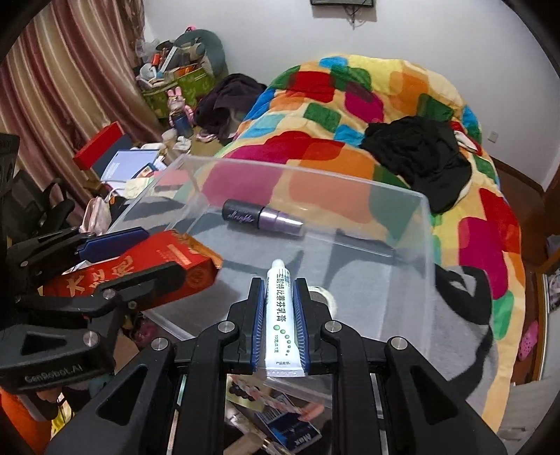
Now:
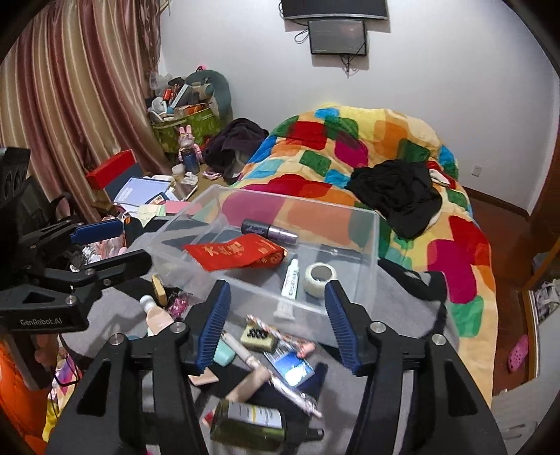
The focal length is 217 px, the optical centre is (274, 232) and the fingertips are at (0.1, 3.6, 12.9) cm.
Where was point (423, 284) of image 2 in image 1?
[469, 296]
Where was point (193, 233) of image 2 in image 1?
[164, 221]
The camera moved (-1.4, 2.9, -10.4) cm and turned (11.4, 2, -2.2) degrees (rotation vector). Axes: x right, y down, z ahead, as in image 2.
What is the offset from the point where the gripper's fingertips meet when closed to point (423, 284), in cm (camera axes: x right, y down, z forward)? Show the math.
In image 1: (469, 296)
Lens distortion: too large to triangulate
Estimated depth ≈ 23.2 cm
Right of the camera ≈ 19.7 cm
Down from the camera ≈ 6.9 cm
Offset = (right, down, depth) − fingertips = (19.7, 6.9, 23.2) − (0.1, 3.6, 12.9) = (19.6, 3.3, 10.3) cm
Between the fingers? no
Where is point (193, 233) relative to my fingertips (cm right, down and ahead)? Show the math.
In image 1: (164, 221)
Lens distortion: too large to triangulate
Estimated depth ≈ 31.2 cm
Right of the camera ≈ -12.4 cm
Down from the camera ≈ 0.2 cm
Offset = (right, down, depth) − fingertips = (-12.4, 0.2, 31.2) − (0.1, 3.6, 12.9) = (-12.5, -3.4, 18.3) cm
Between the fingers? no
